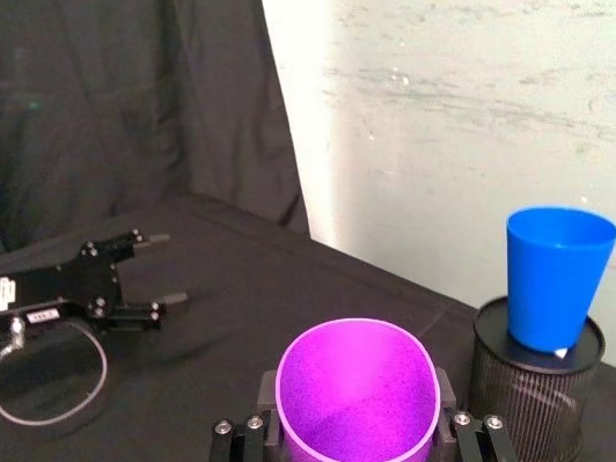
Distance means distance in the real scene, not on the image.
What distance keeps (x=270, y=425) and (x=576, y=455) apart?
0.960ft

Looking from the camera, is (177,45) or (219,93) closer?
(177,45)

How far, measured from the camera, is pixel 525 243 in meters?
0.265

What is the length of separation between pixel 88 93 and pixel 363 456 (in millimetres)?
760

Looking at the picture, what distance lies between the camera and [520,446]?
12.28 inches

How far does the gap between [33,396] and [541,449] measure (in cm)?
44.0

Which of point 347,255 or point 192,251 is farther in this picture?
point 192,251

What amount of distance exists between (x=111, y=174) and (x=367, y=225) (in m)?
0.521

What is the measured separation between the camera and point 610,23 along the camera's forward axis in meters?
0.531

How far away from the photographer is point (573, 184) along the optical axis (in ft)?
2.056

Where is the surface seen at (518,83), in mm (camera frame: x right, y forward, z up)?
(299, 640, 209)

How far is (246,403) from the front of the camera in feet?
1.320

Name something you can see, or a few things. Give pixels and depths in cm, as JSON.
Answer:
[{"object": "purple cup", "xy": [357, 402], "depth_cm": 17.2}]

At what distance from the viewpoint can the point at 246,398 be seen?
0.406 metres

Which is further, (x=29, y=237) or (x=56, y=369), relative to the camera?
(x=29, y=237)

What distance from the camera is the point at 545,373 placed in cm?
27.5

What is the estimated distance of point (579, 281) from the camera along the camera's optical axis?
26.0 cm

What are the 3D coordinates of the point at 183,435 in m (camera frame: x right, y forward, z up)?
(-0.103, 0.375, -0.170)
